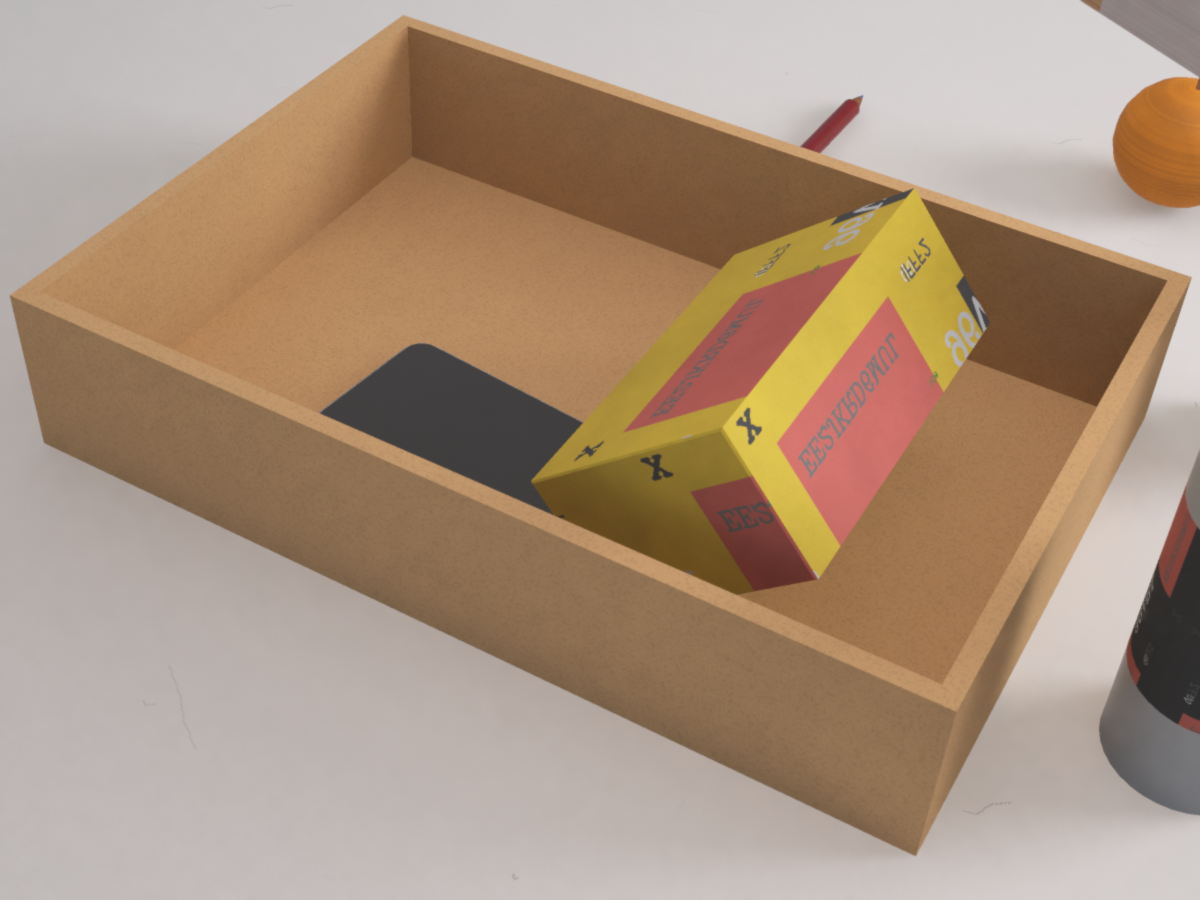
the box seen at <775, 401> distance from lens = 0.581 metres
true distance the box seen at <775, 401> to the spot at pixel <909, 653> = 0.120 metres
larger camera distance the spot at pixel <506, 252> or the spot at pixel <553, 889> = the spot at pixel <506, 252>
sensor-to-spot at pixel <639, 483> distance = 0.594 metres
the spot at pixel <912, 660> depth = 0.636 metres
